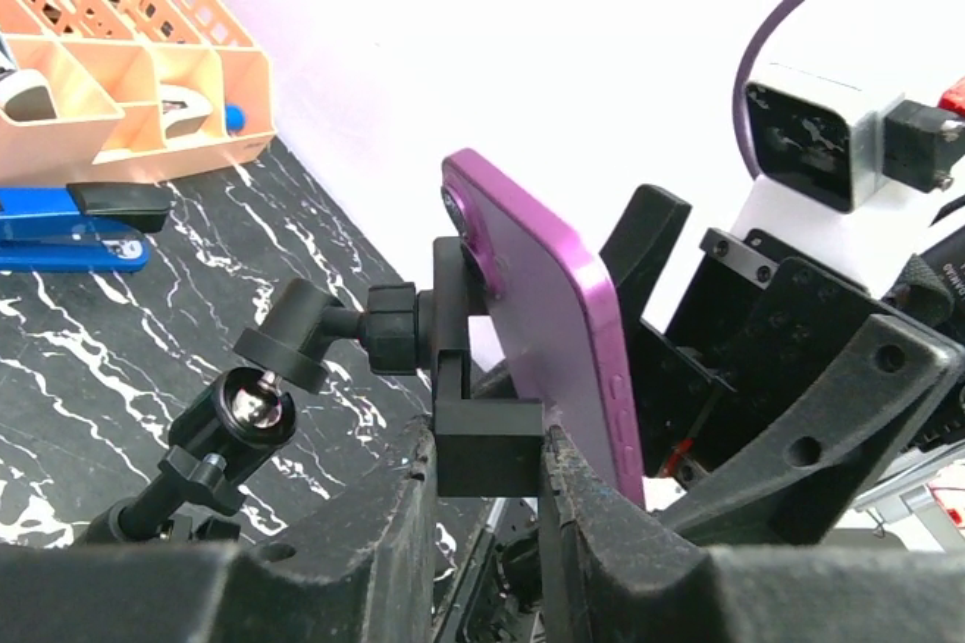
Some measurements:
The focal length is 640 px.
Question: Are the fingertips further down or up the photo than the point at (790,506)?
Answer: up

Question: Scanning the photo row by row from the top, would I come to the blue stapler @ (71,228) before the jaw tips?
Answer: yes

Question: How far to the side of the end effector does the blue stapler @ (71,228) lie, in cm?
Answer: 26.8 left

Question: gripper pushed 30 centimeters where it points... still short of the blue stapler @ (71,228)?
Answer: no

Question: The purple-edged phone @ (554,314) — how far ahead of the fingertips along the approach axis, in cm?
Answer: 1.3

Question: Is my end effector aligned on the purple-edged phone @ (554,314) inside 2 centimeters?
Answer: no

